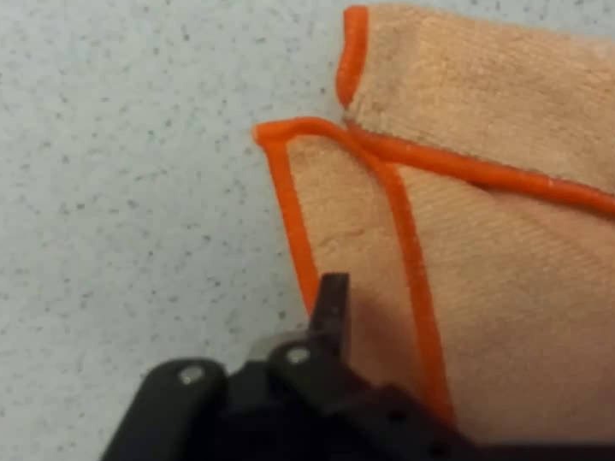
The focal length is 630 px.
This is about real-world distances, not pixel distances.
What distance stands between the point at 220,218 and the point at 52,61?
0.062 metres

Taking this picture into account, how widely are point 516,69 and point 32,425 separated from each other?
180mm

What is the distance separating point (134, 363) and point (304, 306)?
5.9cm

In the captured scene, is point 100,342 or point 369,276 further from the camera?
point 100,342

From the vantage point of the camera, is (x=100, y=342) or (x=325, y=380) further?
(x=100, y=342)

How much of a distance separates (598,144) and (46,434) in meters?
0.186

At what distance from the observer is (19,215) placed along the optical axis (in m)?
0.193

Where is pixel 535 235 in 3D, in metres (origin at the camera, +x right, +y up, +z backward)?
(0.060, -0.001, -0.160)

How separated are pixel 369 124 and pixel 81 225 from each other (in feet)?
0.295

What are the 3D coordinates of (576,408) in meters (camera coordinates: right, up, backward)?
(0.074, -0.049, -0.167)

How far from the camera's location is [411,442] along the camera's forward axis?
0.284 ft

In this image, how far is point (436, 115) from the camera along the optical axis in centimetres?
15.9

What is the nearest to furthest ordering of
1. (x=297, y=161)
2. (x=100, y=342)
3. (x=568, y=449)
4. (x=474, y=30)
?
(x=568, y=449) → (x=474, y=30) → (x=297, y=161) → (x=100, y=342)

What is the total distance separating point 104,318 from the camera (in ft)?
0.647

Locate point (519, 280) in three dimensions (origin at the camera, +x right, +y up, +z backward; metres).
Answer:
(0.056, -0.013, -0.162)

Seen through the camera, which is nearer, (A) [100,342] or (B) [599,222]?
(B) [599,222]

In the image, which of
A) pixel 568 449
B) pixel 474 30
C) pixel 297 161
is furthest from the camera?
pixel 297 161

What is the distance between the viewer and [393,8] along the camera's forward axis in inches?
6.35

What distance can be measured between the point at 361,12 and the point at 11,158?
0.107 m

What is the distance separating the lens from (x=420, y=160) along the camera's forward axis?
0.529 feet

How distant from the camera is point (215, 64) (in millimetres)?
176

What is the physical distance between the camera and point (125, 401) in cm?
20.3

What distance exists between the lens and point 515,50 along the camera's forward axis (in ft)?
0.500
